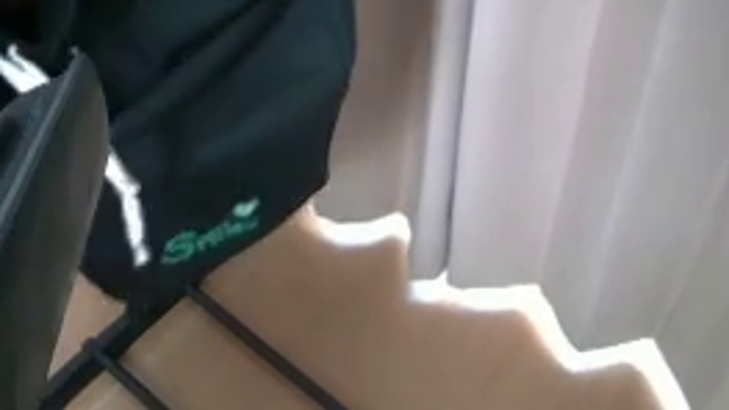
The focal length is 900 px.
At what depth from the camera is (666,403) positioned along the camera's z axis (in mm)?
1326

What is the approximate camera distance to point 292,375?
134.8cm

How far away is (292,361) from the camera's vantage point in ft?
4.506

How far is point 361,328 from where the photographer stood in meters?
1.406

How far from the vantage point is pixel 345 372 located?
1361 mm

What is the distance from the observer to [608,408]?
4.375 ft

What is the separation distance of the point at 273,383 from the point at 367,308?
18.9 cm

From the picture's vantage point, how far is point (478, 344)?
1.394 m

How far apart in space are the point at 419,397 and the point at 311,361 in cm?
17.1

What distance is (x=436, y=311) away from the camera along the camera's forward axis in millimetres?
1425

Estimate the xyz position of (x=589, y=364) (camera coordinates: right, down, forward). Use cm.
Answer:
(34.2, 24.0, 137.6)

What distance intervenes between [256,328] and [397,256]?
0.258 metres

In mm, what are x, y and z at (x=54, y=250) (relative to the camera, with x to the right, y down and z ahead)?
(-47, 7, 137)

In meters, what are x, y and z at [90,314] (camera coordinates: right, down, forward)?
(-0.420, 0.167, 1.391)

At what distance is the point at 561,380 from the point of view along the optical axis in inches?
53.43
